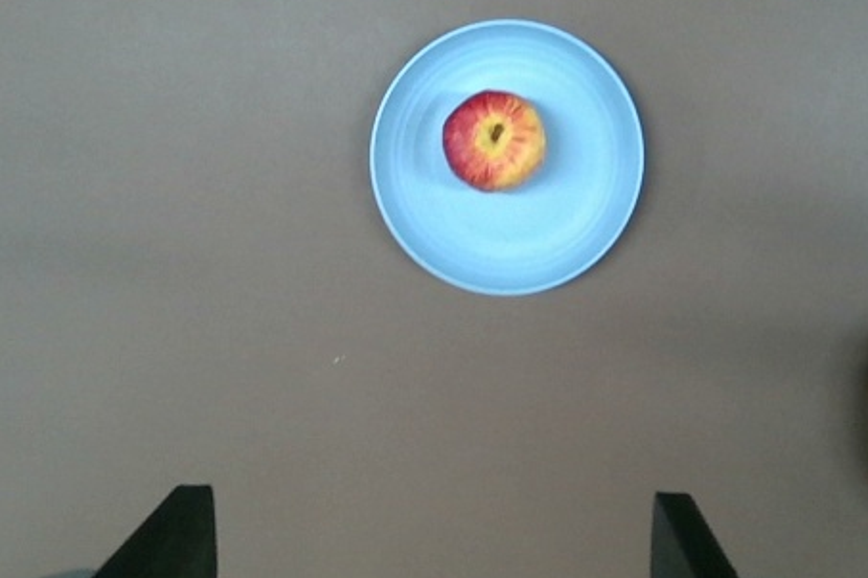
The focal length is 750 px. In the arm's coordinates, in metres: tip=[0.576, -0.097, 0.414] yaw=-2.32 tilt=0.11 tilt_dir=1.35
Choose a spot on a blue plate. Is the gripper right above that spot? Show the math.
Blue plate: pixel (527, 238)
Where the gripper would land: (516, 261)
Offset right in the picture ≈ 0.008 m
Offset up in the picture ≈ 0.017 m
Picture right, in the arm's axes = (cos(yaw), sin(yaw)) = (cos(-2.32), sin(-2.32)) = (-0.681, -0.732)
Picture up, in the arm's axes = (-sin(yaw), cos(yaw)) = (0.732, -0.681)
Move = offset right · picture right + offset up · picture up = 0.008 · (-0.681, -0.732) + 0.017 · (0.732, -0.681) = (0.007, -0.017) m
Target = tip + move = (0.576, -0.097) + (0.007, -0.017) = (0.583, -0.114) m
Distance to move = √(0.007² + (-0.017)²) = 0.018 m
Lined up (within 0.02 m)? 0.018 < 0.02, so yes
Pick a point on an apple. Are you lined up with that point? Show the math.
Apple: pixel (495, 140)
Where the gripper would land: (516, 261)
Offset right in the picture ≈ -0.011 m
Offset up in the picture ≈ 0.091 m
Picture right, in the arm's axes = (cos(yaw), sin(yaw)) = (cos(-2.32), sin(-2.32)) = (-0.681, -0.732)
Picture up, in the arm's axes = (-sin(yaw), cos(yaw)) = (0.732, -0.681)
Move = offset right · picture right + offset up · picture up = -0.011 · (-0.681, -0.732) + 0.091 · (0.732, -0.681) = (0.074, -0.054) m
Target = tip + move = (0.576, -0.097) + (0.074, -0.054) = (0.650, -0.151) m
Distance to move = √(0.074² + (-0.054)²) = 0.092 m
Lined up (within 0.02 m)? 0.092 ≥ 0.02, so no
